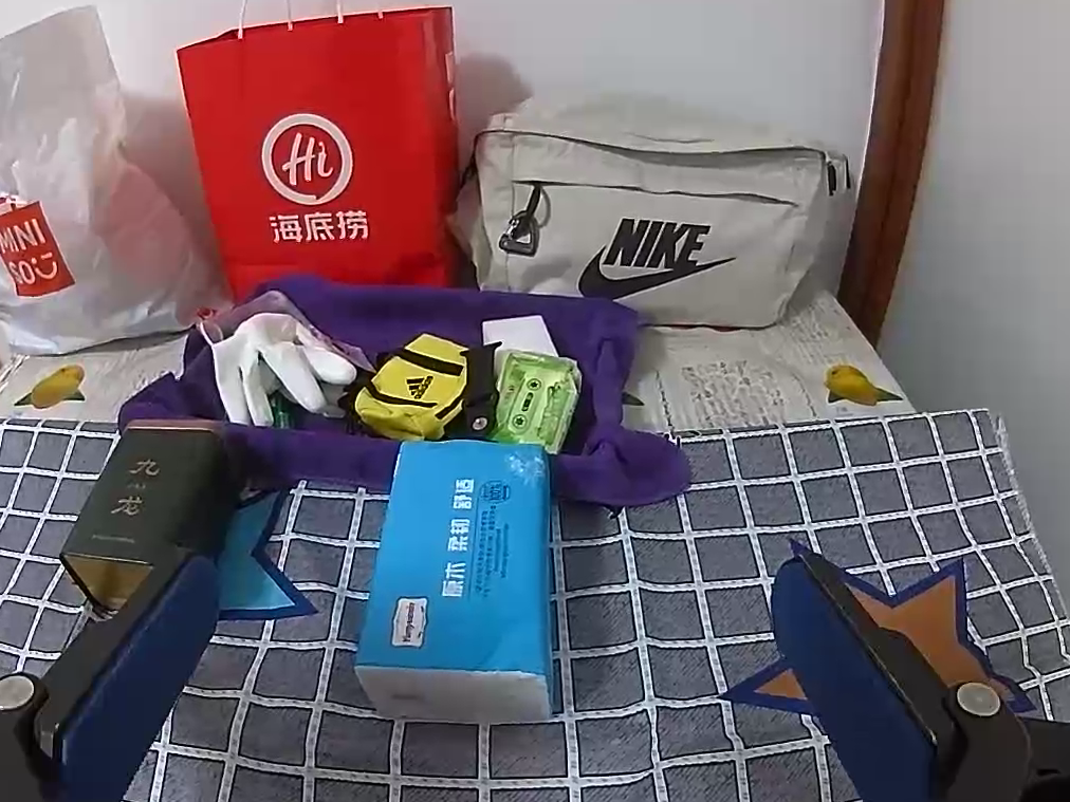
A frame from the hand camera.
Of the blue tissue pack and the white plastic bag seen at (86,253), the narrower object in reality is the blue tissue pack.
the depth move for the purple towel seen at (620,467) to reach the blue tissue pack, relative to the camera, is closer
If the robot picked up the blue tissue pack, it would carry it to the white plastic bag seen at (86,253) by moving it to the left in the frame.
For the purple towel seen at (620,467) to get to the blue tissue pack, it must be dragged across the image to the left.
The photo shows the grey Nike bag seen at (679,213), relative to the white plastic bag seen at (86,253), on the right.
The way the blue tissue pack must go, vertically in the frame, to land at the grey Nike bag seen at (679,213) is up.
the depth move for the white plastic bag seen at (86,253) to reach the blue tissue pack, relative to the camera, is closer
